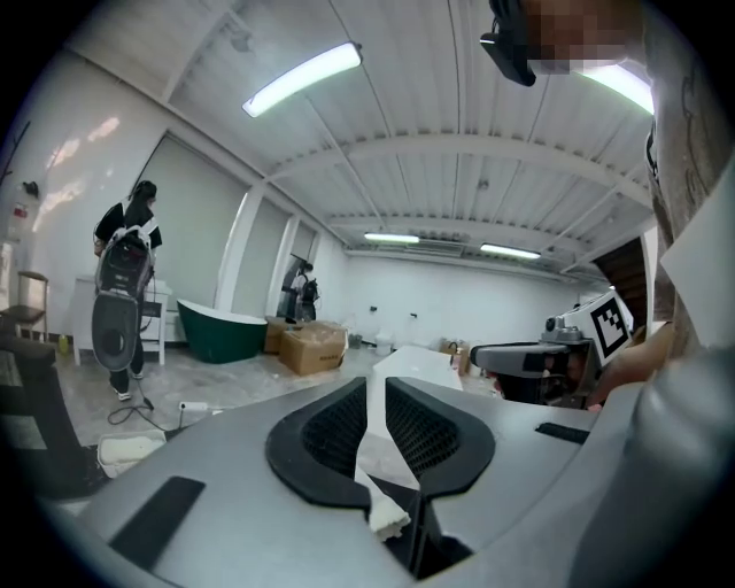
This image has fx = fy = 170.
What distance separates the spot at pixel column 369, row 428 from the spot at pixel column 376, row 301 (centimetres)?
They're about 361.6cm apart.
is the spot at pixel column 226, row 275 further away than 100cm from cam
yep
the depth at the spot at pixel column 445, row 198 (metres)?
The camera is 2.428m from the spot at pixel column 445, row 198.
